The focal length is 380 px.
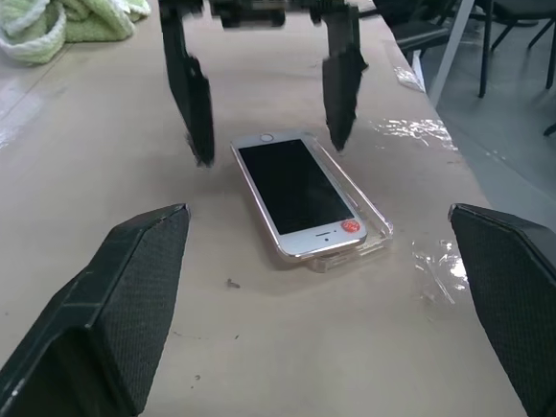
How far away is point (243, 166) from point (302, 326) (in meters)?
0.113

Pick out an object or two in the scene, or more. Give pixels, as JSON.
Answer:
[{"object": "clear plastic phone case", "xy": [373, 232]}]

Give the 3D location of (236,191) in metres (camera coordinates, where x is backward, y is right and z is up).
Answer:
(-0.260, -0.028, 0.012)

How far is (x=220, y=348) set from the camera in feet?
0.592

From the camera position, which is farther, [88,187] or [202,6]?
[88,187]

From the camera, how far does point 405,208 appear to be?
25.2 centimetres

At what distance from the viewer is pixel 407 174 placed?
10.92 inches

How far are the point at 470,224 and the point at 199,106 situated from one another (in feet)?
0.534

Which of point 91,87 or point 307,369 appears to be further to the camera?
point 91,87

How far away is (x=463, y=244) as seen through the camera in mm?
95

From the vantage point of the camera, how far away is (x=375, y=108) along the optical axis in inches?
13.42

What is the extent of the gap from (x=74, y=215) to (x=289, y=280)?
0.141 m

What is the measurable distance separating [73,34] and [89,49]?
0.073 feet

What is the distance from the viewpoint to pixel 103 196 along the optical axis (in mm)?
249

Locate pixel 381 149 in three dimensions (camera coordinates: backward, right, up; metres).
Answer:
(-0.298, 0.082, 0.048)

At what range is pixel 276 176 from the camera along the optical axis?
25.0 cm

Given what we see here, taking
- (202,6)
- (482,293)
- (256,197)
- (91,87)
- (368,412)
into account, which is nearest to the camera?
(482,293)

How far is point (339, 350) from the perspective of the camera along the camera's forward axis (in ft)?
0.597
